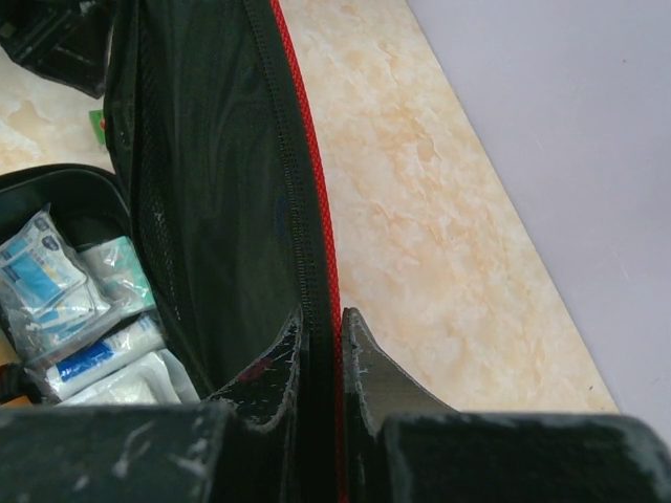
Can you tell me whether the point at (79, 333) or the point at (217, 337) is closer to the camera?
That would be the point at (217, 337).
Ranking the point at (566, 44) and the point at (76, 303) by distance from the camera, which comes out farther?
The point at (566, 44), by depth.
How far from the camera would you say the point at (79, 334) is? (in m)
Estimated at 0.341 m.
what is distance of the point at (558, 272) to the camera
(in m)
It's 0.526 m away.
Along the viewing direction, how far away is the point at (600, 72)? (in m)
The camera is 0.414 m from the point at (600, 72).
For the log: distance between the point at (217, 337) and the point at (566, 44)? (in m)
About 0.421 m apart.
